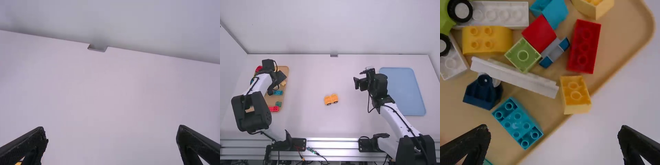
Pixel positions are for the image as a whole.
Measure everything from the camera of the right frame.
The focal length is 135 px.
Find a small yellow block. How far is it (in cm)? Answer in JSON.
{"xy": [575, 95], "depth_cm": 16.4}
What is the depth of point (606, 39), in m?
0.193
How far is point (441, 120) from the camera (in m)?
0.179
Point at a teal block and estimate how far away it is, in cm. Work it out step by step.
Position in the image: (517, 123)
Opposite edges: (501, 104), (535, 141)
Size in the image = sqrt((535 - 501)^2 + (141 - 104)^2) = 50 px
Real size: about 6.4 cm
Depth = focal length * real size / size in the image = 135 * 6.4 / 50 = 17.3 cm
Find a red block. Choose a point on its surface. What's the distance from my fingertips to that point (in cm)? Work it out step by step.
Where the fingertips would meet: pixel (553, 132), depth: about 9.5 cm
Red block: pixel (584, 46), depth: about 17.0 cm
Forward = object depth - fingertip depth = 17.0 - 9.5 = 7.5 cm
Right of the fingertips: about 3.9 cm
Down from the fingertips: about -8.2 cm
Distance = sqrt(forward^2 + right^2 + down^2) = sqrt(7.5^2 + 3.9^2 + (-8.2)^2) = 11.8 cm
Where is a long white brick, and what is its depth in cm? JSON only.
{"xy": [498, 14], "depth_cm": 16.7}
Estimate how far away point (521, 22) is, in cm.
17.0
